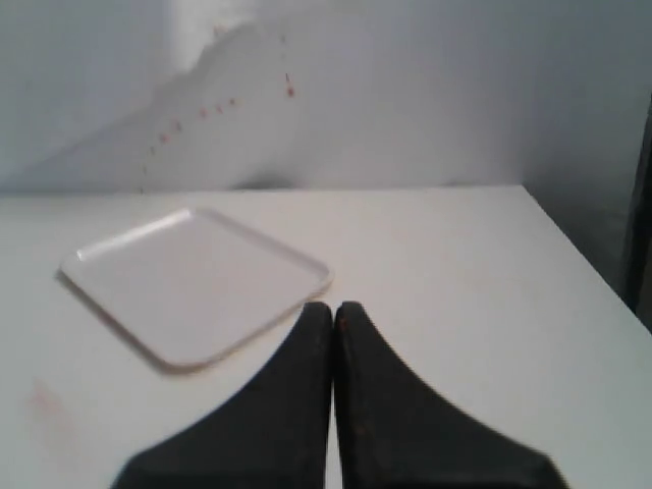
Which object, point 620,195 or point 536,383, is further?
point 620,195

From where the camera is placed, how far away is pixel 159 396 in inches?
15.65

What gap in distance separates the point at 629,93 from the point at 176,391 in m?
0.65

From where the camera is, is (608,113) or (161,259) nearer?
(161,259)

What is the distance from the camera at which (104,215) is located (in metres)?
0.70

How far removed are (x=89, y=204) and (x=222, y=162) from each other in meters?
0.20

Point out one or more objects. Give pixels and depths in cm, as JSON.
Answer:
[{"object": "white tray", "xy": [194, 280], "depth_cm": 53.9}]

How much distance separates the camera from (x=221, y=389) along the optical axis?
1.318 ft

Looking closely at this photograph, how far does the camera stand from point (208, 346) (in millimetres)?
445

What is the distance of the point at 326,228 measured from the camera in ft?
2.11

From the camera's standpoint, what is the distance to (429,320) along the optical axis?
1.539ft

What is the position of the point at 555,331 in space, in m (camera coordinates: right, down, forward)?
(0.205, 0.096, 0.451)

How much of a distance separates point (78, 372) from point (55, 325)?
0.268 ft

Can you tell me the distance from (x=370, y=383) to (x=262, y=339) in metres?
0.39

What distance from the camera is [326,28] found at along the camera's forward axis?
25.85 inches

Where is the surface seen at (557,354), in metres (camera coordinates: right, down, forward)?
(0.195, 0.109, 0.425)

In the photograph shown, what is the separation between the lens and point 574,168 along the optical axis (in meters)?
0.72

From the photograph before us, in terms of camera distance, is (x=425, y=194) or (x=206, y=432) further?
(x=425, y=194)
